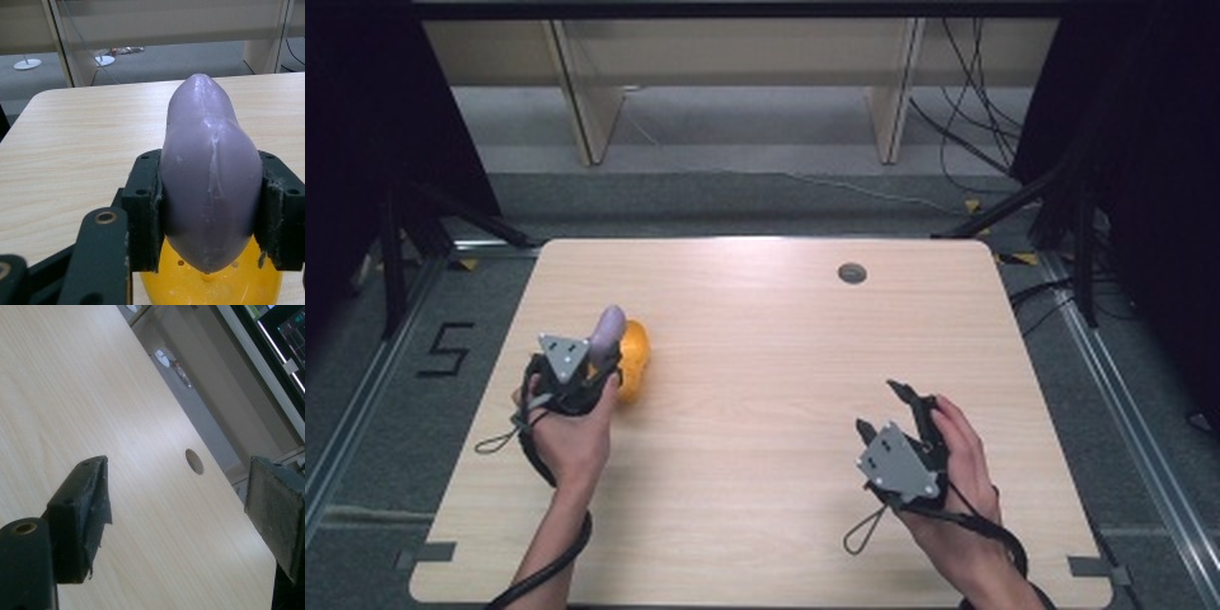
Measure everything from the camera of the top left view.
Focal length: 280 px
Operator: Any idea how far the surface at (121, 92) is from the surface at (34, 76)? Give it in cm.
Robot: 234.0
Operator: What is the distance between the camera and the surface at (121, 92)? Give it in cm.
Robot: 39.8
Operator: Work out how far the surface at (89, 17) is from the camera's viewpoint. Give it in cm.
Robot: 163.0
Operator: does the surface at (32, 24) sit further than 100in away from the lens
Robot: No.
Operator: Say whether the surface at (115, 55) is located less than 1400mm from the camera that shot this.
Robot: No.
